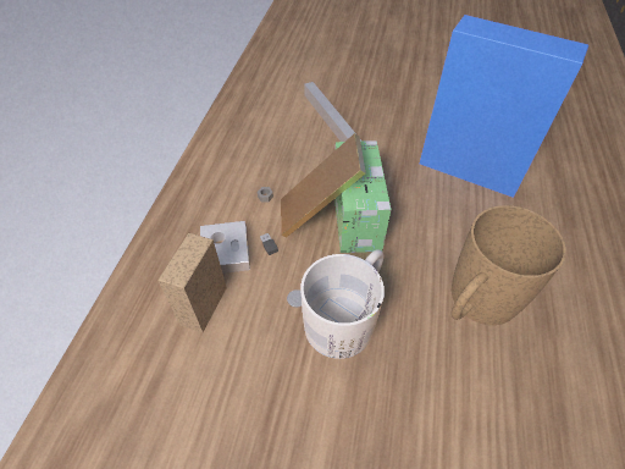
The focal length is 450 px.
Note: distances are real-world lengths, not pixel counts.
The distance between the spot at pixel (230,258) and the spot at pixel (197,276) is 97 mm.
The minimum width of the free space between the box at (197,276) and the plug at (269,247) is 68 mm.
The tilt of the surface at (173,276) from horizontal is 1°.
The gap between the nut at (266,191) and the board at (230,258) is 52 mm.
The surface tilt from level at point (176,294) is 90°.
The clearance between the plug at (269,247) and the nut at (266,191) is 60 mm.
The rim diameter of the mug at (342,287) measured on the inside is 77 mm.
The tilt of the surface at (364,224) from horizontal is 90°.
